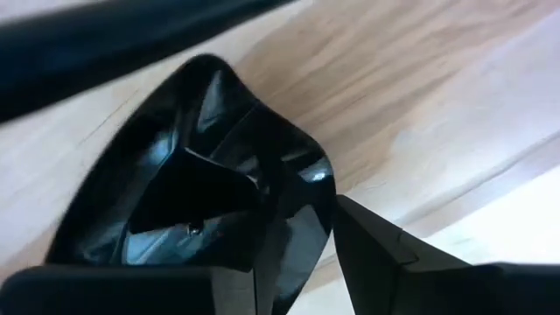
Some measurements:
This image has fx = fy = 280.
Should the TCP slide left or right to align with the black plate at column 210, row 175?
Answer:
That's left.
